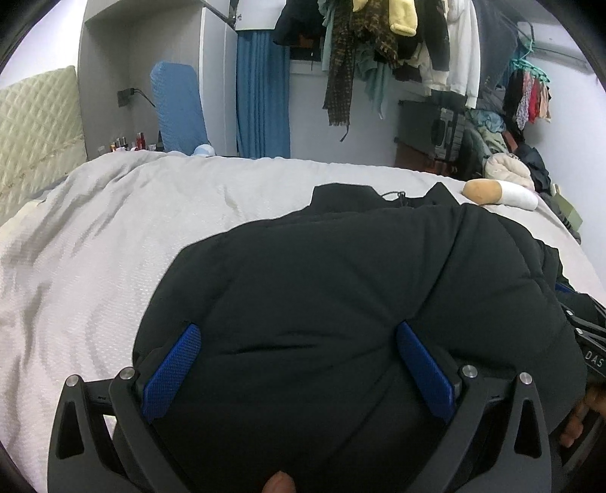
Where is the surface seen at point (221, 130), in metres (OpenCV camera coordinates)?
(-0.481, -0.781, 1.270)

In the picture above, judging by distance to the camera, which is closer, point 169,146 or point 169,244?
point 169,244

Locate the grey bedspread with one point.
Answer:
(95, 266)

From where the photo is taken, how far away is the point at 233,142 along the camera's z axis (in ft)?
5.122

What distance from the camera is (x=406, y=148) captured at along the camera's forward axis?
1.714 meters

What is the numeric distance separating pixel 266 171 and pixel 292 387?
454 millimetres

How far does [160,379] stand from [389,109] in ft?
7.391

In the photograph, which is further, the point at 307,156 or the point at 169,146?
the point at 307,156

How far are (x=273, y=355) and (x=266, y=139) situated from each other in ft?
6.172

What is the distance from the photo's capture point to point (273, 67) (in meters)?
1.348

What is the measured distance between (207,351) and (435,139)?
1.796 meters

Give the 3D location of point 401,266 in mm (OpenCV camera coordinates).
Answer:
(60, 7, 126)

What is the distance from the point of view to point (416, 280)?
0.403ft

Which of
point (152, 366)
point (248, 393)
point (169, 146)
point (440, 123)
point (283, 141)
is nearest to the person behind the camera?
point (152, 366)

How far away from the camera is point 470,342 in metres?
0.097

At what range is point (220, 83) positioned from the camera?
1059 mm

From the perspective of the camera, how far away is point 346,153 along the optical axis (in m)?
1.952

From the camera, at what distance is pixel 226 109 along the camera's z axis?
1.280 meters
